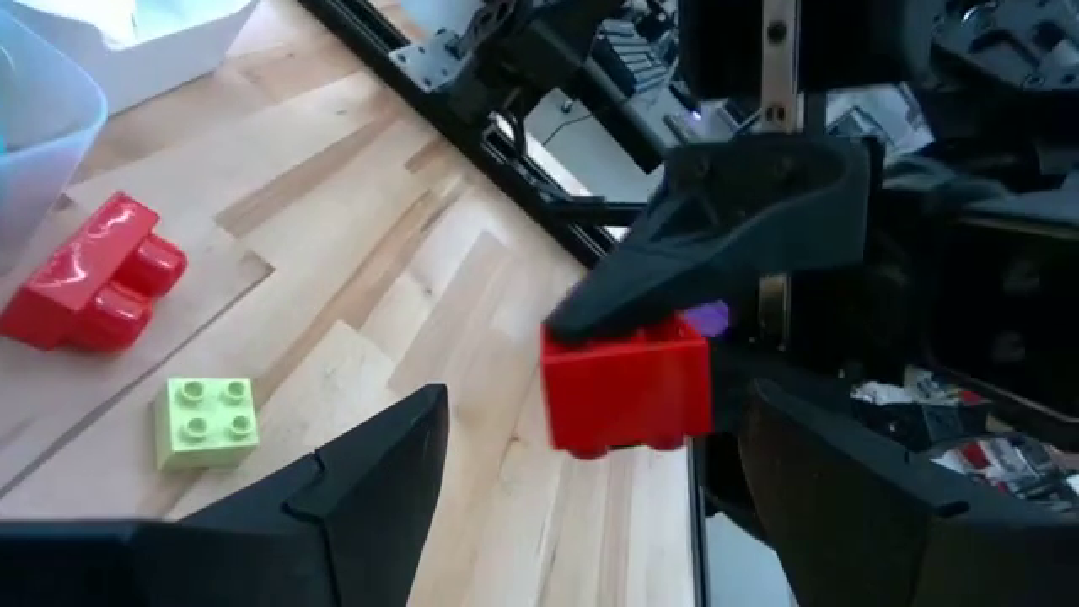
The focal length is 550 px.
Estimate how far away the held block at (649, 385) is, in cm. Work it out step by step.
True span: about 3.3 cm
Edge pixels: (544, 397), (710, 379)
Apparent span = sqrt((710 - 544)^2 + (397 - 379)^2) = 167 px
Depth = focal length * true span / apparent span = 550 * 3.3 / 167 = 10.9 cm
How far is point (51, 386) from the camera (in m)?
0.205
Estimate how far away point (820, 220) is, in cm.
12.6
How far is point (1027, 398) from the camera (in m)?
0.131
